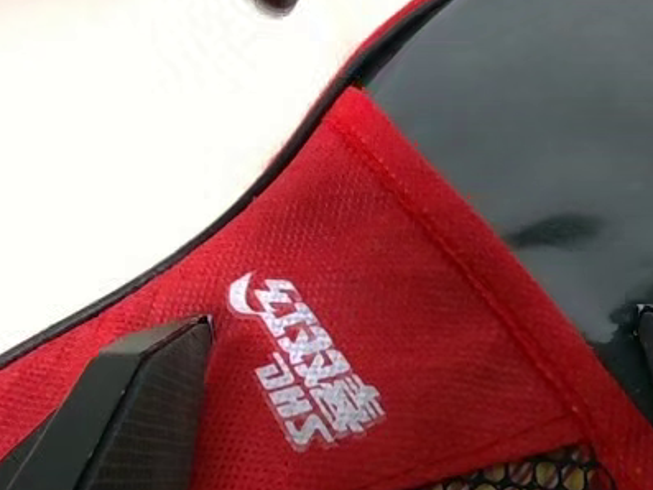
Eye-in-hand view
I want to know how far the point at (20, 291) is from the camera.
146 millimetres.
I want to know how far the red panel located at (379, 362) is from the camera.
97 millimetres.
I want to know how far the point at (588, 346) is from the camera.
93 millimetres.
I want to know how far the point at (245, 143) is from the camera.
159 millimetres.
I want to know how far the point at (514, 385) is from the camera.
94 millimetres.
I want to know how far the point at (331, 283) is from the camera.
110 millimetres.
